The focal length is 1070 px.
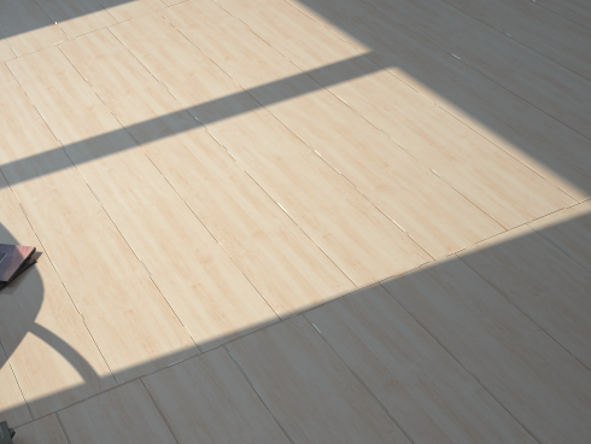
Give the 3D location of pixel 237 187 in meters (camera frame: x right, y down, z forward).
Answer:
(-0.20, -0.12, 3.66)

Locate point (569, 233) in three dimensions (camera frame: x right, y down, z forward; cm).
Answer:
(80, 4, 323)

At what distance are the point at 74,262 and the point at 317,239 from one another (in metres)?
0.79

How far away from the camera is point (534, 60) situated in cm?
414

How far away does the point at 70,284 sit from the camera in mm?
3309

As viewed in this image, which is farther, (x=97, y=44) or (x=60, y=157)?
(x=97, y=44)

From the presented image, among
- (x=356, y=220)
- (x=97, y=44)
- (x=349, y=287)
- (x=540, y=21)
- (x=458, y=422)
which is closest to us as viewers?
(x=458, y=422)

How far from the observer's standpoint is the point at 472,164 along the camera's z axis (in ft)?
11.8

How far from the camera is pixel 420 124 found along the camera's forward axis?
386 centimetres

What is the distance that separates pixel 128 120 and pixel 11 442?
180 cm

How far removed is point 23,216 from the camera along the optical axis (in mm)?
3677

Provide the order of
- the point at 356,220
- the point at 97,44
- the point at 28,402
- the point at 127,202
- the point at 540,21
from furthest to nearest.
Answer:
the point at 97,44 > the point at 540,21 > the point at 127,202 > the point at 356,220 > the point at 28,402

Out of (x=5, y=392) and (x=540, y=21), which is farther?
(x=540, y=21)

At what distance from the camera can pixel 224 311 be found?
10.2ft

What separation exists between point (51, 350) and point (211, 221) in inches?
29.1

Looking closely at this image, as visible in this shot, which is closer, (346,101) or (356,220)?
(356,220)

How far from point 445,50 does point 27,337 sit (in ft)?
6.83

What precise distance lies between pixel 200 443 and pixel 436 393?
1.99ft

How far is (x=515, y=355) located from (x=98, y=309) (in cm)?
122

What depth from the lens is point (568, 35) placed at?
4275 mm

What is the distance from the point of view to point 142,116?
165 inches

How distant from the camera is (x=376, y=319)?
118 inches

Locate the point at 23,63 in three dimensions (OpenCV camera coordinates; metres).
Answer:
(-1.21, -0.71, 4.75)
